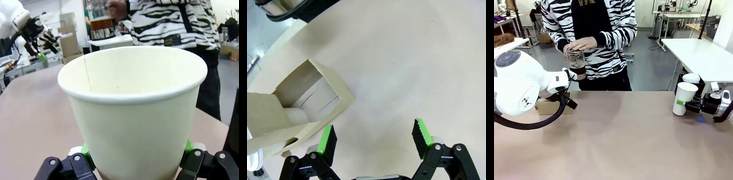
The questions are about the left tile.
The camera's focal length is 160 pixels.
Prompt: From this vantage point, how far off is the spot at (113, 77)? No need to be exact.
Response: 0.13 m

Prompt: Depth reading at the spot at (233, 138)? No need to be exact.
Response: 0.13 m

Prompt: Which one is deeper in the image, the spot at (14, 170) or the spot at (2, 136)?
Response: the spot at (2, 136)

Prompt: Give me the range from the camera to the spot at (77, 43). No need to be exact.
Response: 0.72 m

Prompt: In this picture, how far from the camera is the spot at (10, 168)? No need to be exact.
Response: 0.23 m

Prompt: Give me the depth of the spot at (204, 134). No need to be exact.
Response: 0.26 m

